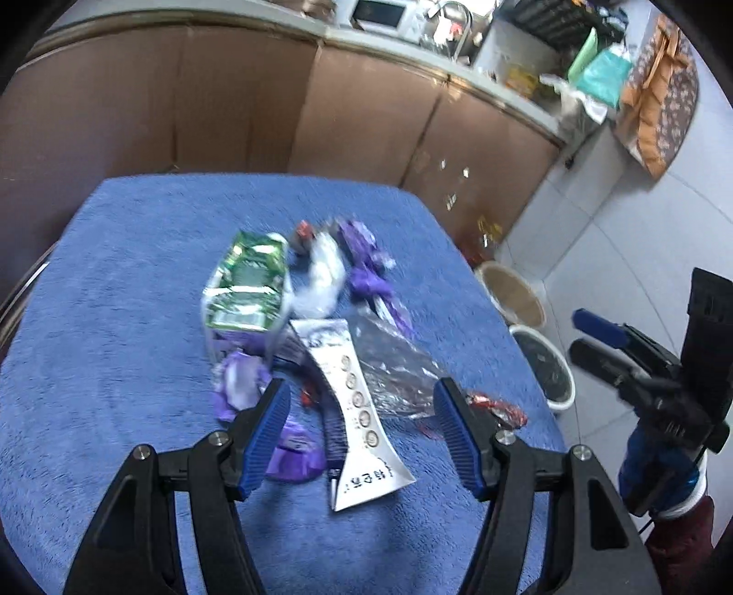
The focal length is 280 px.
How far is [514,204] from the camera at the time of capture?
88.0 cm

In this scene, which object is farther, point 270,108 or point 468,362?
point 270,108

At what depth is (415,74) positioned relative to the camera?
2.175 feet

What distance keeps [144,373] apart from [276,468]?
0.427 ft

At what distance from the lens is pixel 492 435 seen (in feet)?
0.250

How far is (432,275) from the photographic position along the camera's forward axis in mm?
357

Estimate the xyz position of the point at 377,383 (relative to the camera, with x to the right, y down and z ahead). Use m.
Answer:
(0.011, 0.058, 0.209)

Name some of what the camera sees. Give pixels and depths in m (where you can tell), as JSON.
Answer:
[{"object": "blue cloth", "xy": [115, 321]}, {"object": "green carton", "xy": [245, 289], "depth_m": 0.223}]

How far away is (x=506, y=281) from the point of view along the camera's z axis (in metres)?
0.877

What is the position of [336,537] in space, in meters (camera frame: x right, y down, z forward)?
(-0.018, 0.156, 0.144)

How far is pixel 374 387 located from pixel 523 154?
96.4 cm

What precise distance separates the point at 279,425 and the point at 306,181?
16.05 inches

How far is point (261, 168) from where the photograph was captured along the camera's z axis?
0.820 meters

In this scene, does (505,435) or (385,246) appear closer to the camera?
(505,435)

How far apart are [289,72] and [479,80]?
0.590 m

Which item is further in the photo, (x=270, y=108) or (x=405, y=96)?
(x=405, y=96)

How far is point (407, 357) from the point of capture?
0.685 ft

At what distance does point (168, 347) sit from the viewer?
0.629 ft
